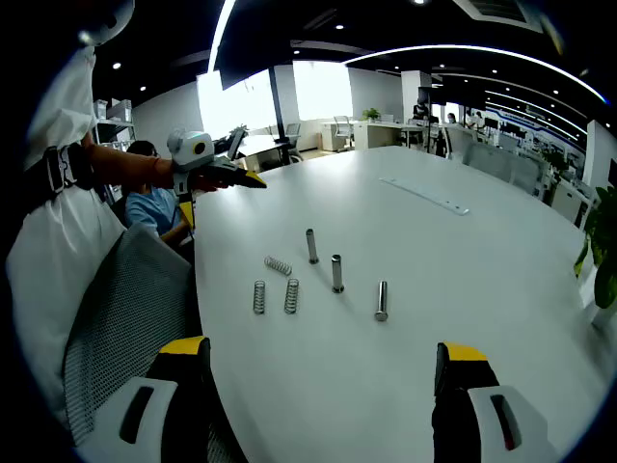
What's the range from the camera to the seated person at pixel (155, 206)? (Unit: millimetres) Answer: About 705 mm.
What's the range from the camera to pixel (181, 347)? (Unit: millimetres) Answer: About 79 mm.
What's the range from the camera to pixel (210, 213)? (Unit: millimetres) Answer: About 538 mm.
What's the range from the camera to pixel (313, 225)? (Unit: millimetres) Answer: About 417 mm.
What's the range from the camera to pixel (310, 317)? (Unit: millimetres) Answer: About 243 mm.
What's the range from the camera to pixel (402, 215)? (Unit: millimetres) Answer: About 419 mm.
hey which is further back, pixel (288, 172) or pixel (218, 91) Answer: Pixel (218, 91).
